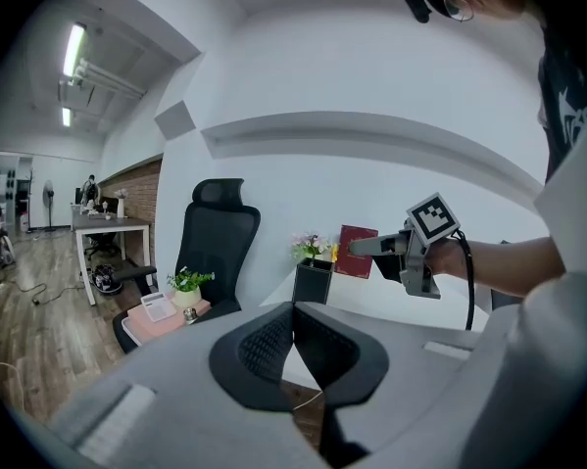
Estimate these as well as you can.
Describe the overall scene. A wide-angle view shows a white-walled indoor room with a wooden floor, seen past a gripper's dark jaws. A black office chair with a potted plant on its seat stands near a white table with flowers and a red book, while a person on the right reaches in holding a device with a black-and-white marker. On the left, the room stretches back to a desk and a standing fan.
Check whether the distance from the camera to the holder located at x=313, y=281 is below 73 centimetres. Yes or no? Yes
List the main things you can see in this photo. office chair, potted plant, flowers in a dark vase, red book, desk, person holding a gripper, ceiling lights
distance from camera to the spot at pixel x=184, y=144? 75.7 centimetres
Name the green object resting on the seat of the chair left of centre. a small plant in a pale pot
